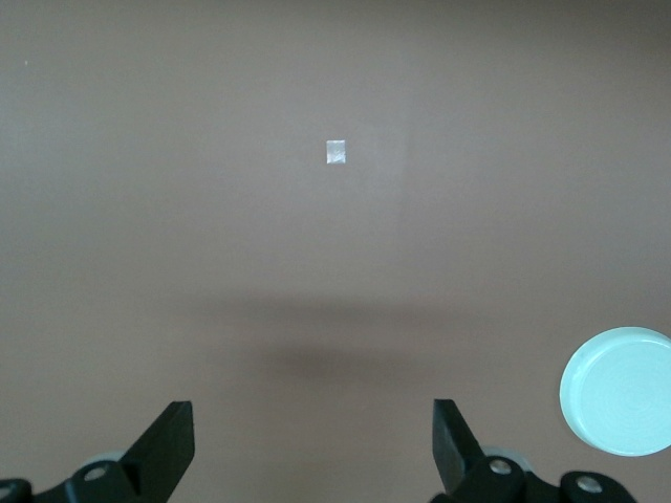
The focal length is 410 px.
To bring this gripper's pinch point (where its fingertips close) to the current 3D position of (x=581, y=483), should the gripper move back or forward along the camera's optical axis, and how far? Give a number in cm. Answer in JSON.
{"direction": "back", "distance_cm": 6.9}

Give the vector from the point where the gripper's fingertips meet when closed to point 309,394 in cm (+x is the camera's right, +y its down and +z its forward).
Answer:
(-3.0, 12.9, 39.7)

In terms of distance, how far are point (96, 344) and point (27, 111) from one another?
32.6cm

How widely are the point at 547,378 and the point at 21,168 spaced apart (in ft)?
2.53

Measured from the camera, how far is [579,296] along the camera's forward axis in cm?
54.1

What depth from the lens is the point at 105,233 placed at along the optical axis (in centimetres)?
54.9

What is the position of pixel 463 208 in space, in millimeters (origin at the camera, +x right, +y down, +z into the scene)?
(165, -63, 534)

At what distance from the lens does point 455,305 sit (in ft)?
1.79

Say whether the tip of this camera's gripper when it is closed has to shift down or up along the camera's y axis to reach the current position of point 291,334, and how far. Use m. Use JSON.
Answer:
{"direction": "down", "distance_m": 0.045}

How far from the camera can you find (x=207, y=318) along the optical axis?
556 millimetres

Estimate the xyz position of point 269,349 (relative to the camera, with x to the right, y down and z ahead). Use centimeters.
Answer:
(-9.4, 12.8, 55.7)

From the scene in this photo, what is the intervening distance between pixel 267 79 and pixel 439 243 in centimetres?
31.1

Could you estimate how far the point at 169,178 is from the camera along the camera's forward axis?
0.54 m

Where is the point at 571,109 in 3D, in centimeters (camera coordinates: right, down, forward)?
(30.1, -18.9, 51.9)

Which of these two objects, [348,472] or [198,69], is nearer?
[198,69]

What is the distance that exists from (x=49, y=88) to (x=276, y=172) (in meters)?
0.32

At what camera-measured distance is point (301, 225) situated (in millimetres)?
541

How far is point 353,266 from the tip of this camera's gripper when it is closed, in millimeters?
384

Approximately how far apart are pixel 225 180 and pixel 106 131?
0.17 m

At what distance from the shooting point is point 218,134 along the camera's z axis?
21.00 inches

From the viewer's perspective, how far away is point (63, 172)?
0.54 meters

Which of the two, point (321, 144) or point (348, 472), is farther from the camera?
point (348, 472)

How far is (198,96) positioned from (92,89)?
14.2cm

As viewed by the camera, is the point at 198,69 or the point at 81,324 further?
the point at 81,324

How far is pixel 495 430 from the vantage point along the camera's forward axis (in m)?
0.56
